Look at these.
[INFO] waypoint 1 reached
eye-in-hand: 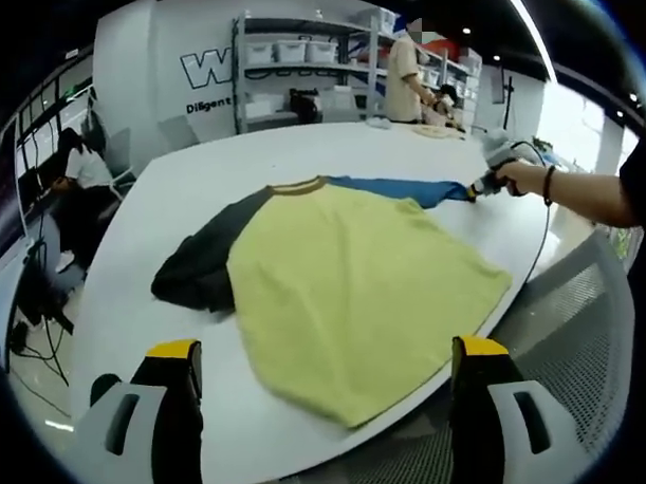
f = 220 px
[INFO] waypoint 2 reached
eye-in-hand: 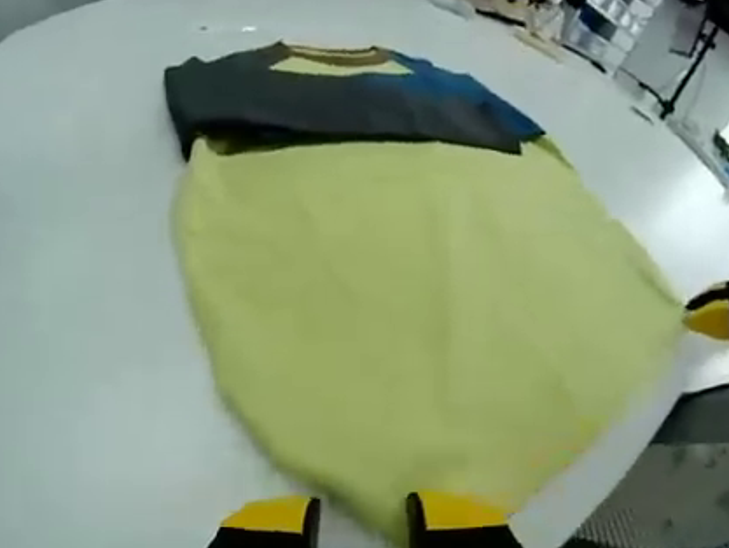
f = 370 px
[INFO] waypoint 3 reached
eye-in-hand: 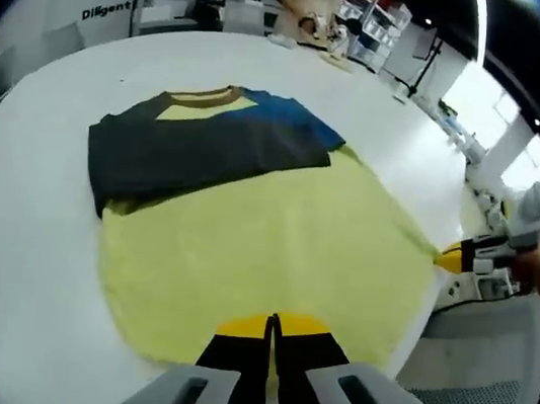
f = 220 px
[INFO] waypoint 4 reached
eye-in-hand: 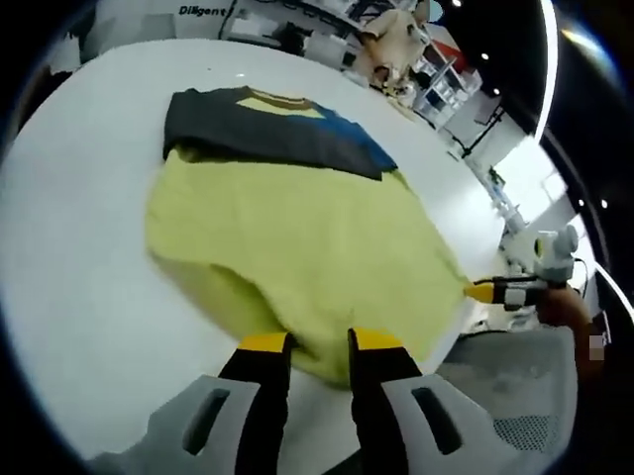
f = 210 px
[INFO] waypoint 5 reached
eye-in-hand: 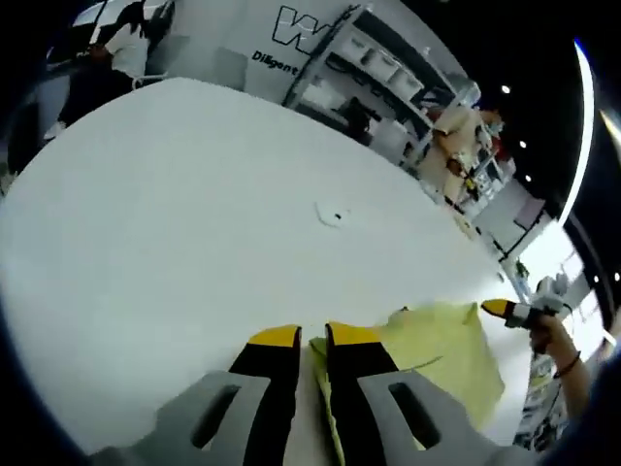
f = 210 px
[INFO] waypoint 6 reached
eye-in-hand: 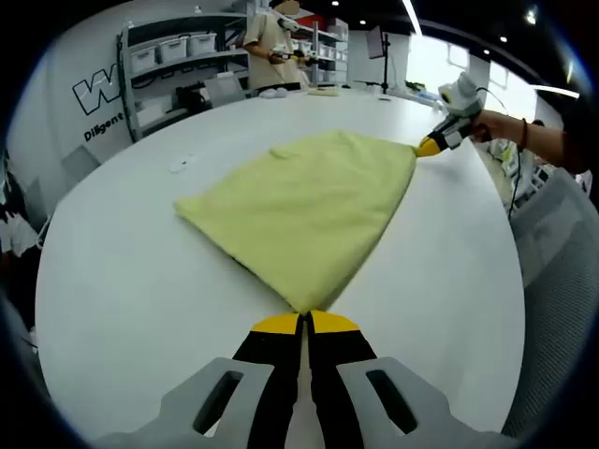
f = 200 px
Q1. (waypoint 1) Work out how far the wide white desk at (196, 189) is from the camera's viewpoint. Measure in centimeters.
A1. Looks like 48.1 centimeters.

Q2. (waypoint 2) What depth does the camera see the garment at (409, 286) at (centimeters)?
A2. Estimated at 17.9 centimeters.

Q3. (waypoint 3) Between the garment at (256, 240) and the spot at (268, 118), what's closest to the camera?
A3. The garment at (256, 240) is closer.

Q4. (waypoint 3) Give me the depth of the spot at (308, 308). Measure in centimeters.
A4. Its depth is about 15.6 centimeters.

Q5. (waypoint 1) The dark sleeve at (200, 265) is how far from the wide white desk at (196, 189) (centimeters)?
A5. Roughly 31.4 centimeters.

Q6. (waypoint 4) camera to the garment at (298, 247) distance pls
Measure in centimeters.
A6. The camera is 16.2 centimeters from the garment at (298, 247).

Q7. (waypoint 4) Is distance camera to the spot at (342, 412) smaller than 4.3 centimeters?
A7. no

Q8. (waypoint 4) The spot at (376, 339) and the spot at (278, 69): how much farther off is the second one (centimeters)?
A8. 34.4 centimeters farther.

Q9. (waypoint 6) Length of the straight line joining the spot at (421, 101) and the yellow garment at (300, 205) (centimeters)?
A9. Roughly 340.4 centimeters in a straight line.

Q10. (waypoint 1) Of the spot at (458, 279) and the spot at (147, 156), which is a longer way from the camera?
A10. It's the spot at (147, 156).

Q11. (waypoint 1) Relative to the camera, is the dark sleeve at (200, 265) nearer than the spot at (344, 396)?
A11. no

